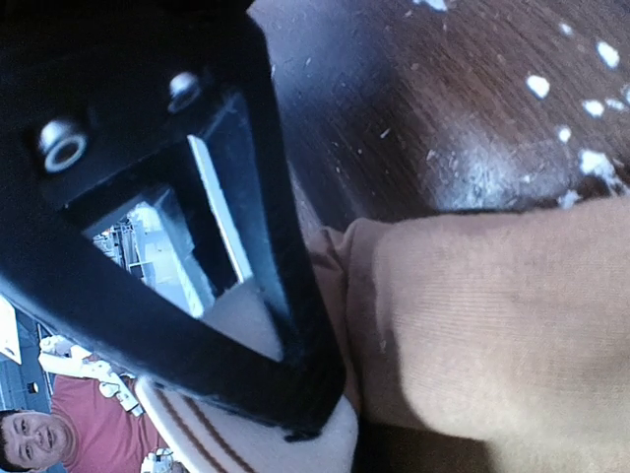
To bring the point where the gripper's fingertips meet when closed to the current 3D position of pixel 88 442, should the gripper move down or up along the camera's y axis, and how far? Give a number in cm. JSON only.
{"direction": "down", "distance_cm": 52.2}

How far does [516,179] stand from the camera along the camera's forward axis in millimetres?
50

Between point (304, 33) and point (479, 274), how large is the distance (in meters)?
0.08

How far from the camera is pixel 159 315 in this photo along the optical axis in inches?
1.78

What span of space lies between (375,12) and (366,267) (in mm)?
61

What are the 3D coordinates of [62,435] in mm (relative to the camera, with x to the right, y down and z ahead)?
(-707, 553, 612)

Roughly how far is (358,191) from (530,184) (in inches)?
1.71

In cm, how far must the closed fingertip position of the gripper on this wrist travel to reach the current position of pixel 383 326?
4.4

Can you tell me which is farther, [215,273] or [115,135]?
[215,273]

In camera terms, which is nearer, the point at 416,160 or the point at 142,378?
the point at 142,378

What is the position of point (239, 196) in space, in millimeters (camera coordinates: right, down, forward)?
(-15, -7, 61)

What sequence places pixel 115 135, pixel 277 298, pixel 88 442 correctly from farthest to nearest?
1. pixel 88 442
2. pixel 277 298
3. pixel 115 135

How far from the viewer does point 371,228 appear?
0.254 ft

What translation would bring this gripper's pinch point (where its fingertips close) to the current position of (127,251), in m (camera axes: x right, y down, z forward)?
(-0.457, -0.013, 0.612)

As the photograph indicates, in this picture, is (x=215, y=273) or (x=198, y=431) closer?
(x=198, y=431)

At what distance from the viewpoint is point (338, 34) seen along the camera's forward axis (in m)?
0.08

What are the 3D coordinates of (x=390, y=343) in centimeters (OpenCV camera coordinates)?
(1.5, 2.3, 6.6)

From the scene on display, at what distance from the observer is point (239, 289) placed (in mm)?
64

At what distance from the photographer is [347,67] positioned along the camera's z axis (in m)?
0.08

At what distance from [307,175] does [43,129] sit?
0.07 metres

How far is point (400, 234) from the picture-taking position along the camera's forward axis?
71 mm

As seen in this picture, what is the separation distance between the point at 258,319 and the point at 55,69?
56 mm

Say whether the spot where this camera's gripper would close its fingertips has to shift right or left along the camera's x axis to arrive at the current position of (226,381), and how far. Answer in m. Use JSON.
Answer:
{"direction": "left", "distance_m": 0.017}

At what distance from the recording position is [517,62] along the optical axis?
45 millimetres

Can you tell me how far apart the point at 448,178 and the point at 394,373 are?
0.04 m

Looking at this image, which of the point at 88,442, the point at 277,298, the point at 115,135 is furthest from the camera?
the point at 88,442

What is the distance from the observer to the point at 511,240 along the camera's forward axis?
52mm
